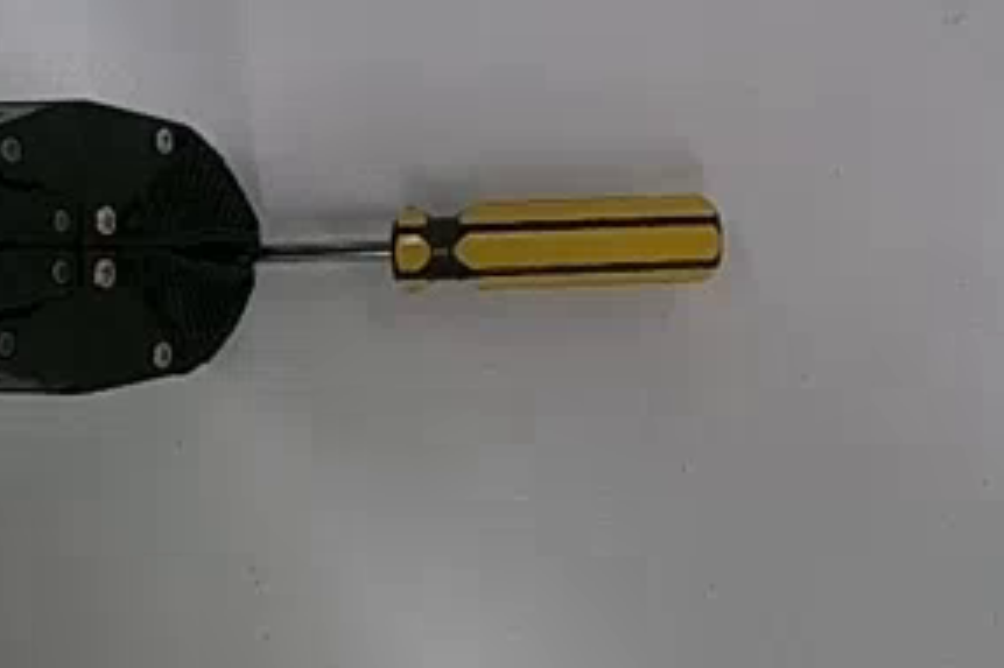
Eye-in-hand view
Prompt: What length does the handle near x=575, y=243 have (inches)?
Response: 2.9 inches

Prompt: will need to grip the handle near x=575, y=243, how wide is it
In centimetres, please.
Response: 1.9 centimetres

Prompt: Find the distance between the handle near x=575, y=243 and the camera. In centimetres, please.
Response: 17.1 centimetres

